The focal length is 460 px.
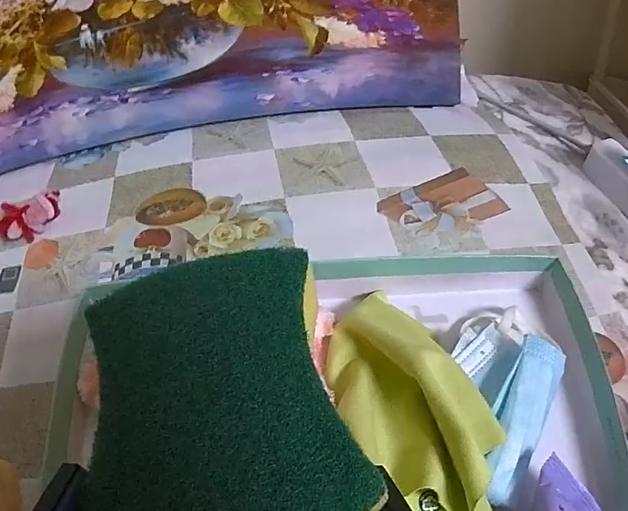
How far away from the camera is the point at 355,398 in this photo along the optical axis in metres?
0.201

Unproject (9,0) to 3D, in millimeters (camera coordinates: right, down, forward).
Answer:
(-242, -243, 297)

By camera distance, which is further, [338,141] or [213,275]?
[338,141]

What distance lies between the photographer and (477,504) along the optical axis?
156mm

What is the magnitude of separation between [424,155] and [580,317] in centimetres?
18.1

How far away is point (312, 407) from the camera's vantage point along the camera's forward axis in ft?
0.335

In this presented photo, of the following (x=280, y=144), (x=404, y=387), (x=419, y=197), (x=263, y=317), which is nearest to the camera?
(x=263, y=317)

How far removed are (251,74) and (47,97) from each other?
18.5cm

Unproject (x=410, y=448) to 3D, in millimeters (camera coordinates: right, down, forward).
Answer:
(44, 80, 183)

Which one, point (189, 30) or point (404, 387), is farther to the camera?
point (189, 30)

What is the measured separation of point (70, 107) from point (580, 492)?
1.531 feet

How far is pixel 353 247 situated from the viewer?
30.2 cm

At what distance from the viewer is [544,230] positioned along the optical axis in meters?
0.321

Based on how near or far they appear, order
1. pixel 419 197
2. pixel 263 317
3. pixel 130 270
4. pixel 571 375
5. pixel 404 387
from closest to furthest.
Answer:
pixel 263 317
pixel 404 387
pixel 571 375
pixel 130 270
pixel 419 197

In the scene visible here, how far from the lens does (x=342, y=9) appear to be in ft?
1.193

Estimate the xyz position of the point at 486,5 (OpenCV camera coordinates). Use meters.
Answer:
(0.207, -0.287, 0.444)

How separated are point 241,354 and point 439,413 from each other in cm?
11.0

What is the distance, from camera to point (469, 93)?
1.457 ft

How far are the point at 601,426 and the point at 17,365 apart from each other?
0.354 meters

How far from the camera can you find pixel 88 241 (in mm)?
311

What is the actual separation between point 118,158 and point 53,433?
256 mm

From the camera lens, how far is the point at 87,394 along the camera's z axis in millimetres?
214

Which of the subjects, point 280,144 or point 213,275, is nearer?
point 213,275
